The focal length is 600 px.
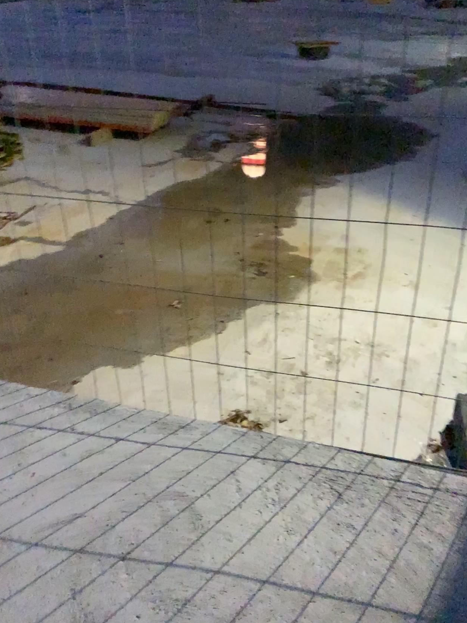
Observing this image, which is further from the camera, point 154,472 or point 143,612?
point 154,472

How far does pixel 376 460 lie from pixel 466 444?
47cm

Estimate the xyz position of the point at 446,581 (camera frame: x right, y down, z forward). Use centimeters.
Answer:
(55, 70, 154)

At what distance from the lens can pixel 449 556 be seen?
5.27 feet

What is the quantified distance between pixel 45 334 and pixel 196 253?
124 cm

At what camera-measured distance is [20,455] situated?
207 cm

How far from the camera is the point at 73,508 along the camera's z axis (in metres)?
1.84

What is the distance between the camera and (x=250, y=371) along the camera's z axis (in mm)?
2844

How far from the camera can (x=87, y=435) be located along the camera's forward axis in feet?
7.03

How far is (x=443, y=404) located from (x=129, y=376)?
1.43m

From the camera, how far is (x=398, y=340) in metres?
3.05

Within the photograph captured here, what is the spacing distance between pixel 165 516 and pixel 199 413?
36.7 inches

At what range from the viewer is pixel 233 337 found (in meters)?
3.10

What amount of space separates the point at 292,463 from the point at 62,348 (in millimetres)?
1567

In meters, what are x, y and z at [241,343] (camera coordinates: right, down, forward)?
(0.04, 0.16, 3.05)

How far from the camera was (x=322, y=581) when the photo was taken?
157 centimetres

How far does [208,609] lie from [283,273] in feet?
8.02

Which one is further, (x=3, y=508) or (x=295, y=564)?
(x=3, y=508)

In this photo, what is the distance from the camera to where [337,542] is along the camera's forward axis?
167cm

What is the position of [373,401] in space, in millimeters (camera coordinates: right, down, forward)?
(621, 401, 2644)
